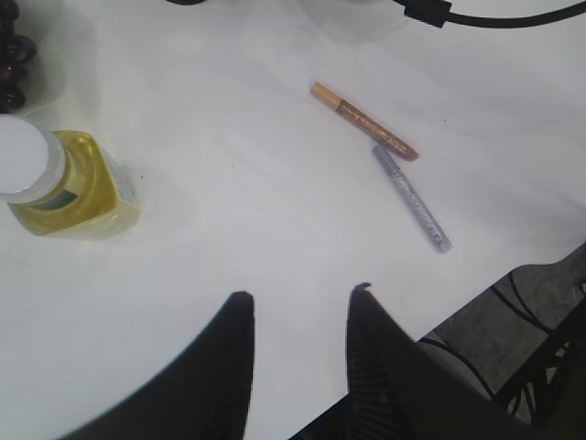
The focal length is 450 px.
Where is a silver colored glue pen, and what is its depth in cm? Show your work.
Pixel: (434, 231)
Edge pixels: (377, 146), (447, 251)
Size in pixels = √((447 − 377)² + (251 − 146)²) = 126 px
Physical size ≈ 12.9 cm
Distance from the camera = focal length × physical size ÷ size in pixels = 450 × 12.9 ÷ 126 = 46.1 cm
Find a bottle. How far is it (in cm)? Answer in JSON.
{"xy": [64, 188], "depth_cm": 23.9}
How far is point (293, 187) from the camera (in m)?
0.444
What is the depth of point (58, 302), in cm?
39.3
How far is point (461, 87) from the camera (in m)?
0.492
